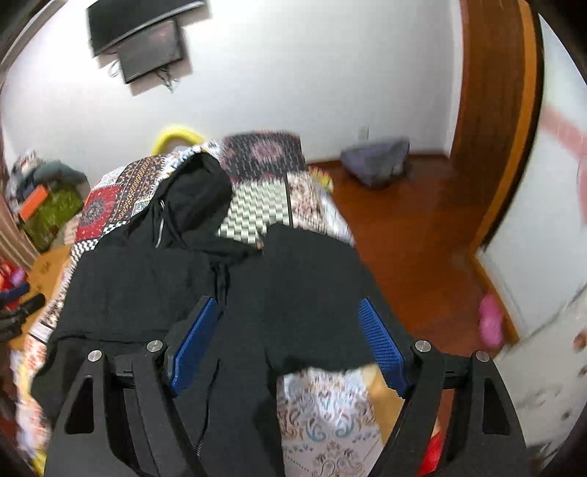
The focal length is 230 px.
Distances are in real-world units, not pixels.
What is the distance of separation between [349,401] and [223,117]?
1.456m

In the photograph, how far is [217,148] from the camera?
63.7 cm

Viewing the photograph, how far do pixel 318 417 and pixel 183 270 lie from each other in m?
0.313

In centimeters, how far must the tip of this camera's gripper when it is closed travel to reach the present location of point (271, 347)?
15.4

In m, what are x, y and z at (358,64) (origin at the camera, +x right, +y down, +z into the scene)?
(0.447, -1.108, 1.030)

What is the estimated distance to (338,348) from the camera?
0.795 feet

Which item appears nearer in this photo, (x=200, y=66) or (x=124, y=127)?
(x=200, y=66)

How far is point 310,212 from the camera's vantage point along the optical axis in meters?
0.510

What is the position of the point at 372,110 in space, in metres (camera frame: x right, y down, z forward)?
(0.593, -0.904, 1.278)

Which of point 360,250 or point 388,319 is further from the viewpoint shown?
point 360,250

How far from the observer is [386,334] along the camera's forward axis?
77mm

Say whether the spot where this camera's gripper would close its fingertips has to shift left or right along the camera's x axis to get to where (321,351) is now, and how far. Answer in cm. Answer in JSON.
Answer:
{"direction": "right", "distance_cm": 4.0}

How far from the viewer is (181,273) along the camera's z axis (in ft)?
1.192

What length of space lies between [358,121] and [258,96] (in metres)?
0.693

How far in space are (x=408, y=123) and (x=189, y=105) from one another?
153.0 cm

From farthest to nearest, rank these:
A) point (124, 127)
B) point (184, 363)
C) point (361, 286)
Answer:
1. point (124, 127)
2. point (361, 286)
3. point (184, 363)

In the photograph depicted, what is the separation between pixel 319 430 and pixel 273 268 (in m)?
0.209

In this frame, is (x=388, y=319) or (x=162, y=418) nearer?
(x=162, y=418)

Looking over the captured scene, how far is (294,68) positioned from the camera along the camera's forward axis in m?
1.036

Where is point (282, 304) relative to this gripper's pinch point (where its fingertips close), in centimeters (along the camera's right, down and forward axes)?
(-0.6, 4.2, 15.0)

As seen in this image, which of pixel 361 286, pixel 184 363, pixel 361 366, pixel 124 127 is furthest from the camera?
pixel 124 127

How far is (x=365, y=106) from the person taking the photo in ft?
4.116

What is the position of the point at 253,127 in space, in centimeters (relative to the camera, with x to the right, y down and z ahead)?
(-20.8, -73.1, 129.2)

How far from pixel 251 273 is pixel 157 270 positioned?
7.01 inches

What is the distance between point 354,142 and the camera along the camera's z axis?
1.460m

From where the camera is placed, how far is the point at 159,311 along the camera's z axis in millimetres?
317

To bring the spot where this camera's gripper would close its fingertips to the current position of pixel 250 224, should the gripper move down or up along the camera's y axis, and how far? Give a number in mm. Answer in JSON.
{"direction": "up", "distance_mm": 76}
